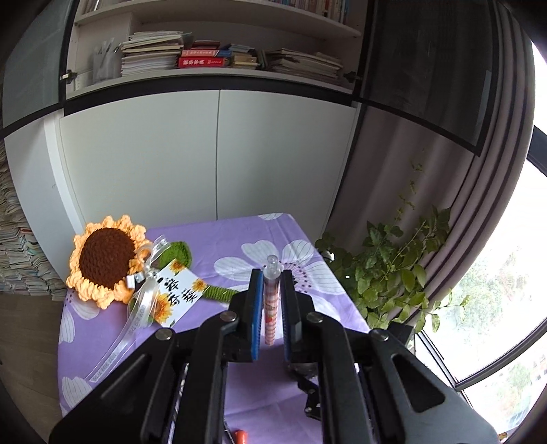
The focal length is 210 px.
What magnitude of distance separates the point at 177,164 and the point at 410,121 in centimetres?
78.6

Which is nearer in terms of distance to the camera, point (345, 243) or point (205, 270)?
point (205, 270)

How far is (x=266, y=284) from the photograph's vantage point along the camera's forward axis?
11.8cm

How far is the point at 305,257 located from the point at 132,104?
60.8 centimetres

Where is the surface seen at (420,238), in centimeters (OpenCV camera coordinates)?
(48.7, 5.4, 57.5)

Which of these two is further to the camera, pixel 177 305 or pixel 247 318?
pixel 177 305

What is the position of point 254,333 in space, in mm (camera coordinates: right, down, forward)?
(-7, 43, 73)

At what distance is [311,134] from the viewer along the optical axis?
2.298 ft

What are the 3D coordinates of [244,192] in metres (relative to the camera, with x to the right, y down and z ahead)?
(-0.105, -0.107, 0.747)

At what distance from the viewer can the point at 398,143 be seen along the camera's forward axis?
2.069 ft

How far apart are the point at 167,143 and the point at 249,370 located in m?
0.593

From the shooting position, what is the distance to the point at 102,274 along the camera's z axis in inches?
10.50

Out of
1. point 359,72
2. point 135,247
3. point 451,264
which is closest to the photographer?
point 135,247

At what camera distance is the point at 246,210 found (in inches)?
31.50

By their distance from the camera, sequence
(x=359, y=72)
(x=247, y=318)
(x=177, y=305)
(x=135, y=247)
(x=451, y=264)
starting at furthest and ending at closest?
1. (x=359, y=72)
2. (x=451, y=264)
3. (x=135, y=247)
4. (x=177, y=305)
5. (x=247, y=318)

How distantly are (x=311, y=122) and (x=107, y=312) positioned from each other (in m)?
0.782

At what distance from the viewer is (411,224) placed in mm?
610

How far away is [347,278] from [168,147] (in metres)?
0.698

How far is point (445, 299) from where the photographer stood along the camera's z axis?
1.667ft

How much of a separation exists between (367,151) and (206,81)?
66.7 centimetres

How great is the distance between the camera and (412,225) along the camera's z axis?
61.0 centimetres

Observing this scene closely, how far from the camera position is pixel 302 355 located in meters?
0.065

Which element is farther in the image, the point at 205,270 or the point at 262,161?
the point at 262,161
